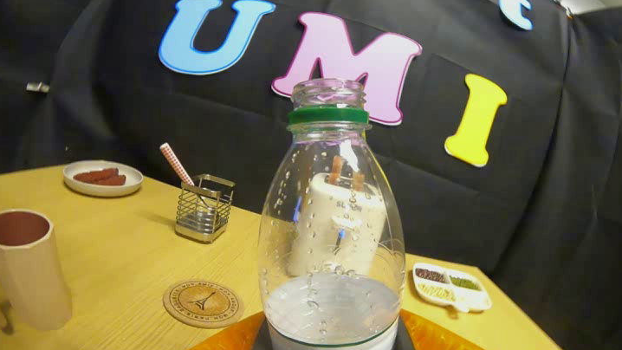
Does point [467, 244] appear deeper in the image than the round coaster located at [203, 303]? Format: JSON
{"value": true}
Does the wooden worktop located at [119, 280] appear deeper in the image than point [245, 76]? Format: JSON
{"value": false}
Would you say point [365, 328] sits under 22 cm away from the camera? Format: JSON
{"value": true}
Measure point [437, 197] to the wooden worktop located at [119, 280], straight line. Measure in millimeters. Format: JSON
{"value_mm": 765}
